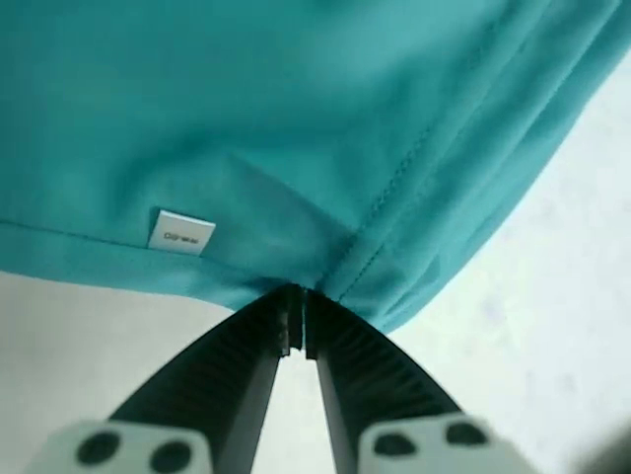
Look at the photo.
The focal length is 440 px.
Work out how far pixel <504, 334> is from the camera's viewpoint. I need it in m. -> 0.150 m
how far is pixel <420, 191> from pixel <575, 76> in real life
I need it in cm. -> 5.1 cm
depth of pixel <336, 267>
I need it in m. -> 0.135 m
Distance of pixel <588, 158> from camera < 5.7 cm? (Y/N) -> N
